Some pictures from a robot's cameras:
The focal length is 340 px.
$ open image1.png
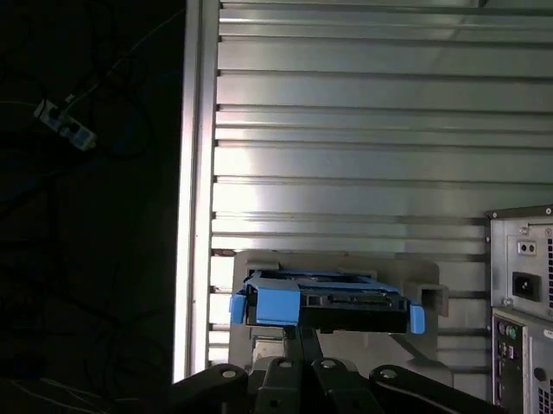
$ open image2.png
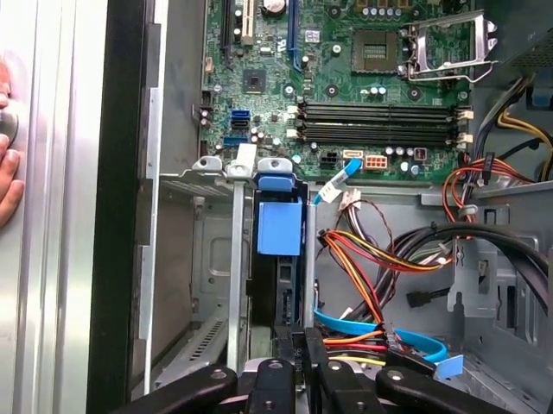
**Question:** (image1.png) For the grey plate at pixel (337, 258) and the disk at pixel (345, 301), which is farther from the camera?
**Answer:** The grey plate.

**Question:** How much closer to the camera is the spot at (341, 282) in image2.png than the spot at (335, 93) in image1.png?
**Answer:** 5.7 centimetres.

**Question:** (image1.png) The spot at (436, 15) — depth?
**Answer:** Approx. 38.3 centimetres.

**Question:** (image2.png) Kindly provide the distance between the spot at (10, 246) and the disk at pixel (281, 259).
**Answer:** Approx. 31.4 centimetres.

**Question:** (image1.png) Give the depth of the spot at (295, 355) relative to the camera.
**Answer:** Approx. 12.9 centimetres.

